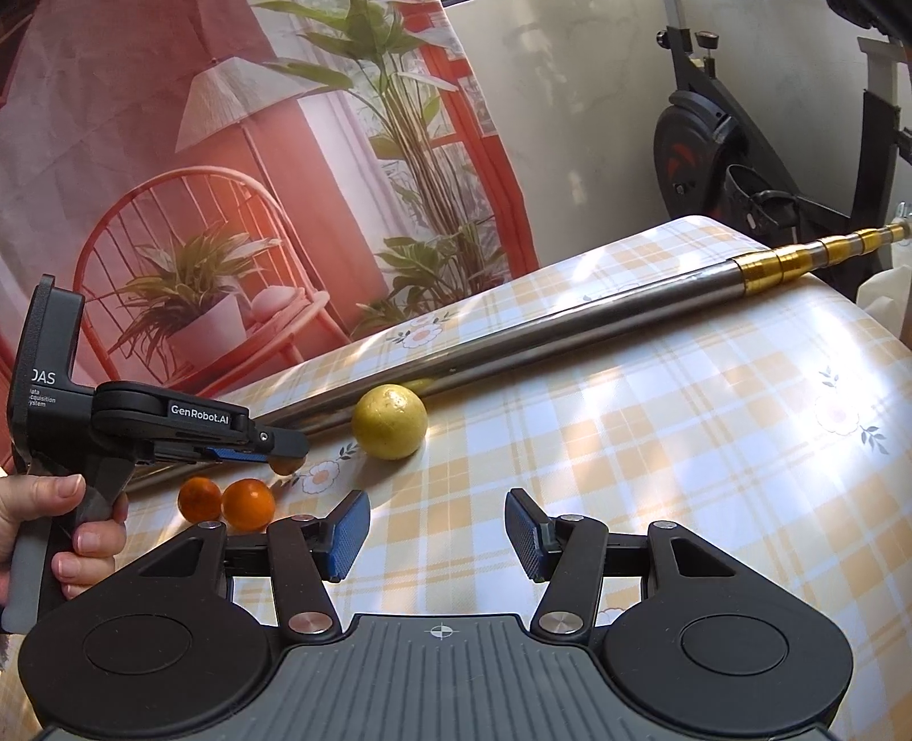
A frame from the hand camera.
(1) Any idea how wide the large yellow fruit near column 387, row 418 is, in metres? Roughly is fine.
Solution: Looks like 0.05 m.
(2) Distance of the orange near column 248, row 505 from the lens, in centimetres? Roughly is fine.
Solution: The depth is 26 cm.
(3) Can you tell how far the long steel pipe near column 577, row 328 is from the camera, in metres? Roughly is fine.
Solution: That's 0.27 m.
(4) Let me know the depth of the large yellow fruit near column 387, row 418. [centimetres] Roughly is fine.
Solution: Roughly 25 cm.
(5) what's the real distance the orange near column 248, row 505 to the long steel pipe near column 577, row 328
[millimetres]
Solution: Looks like 246 mm.
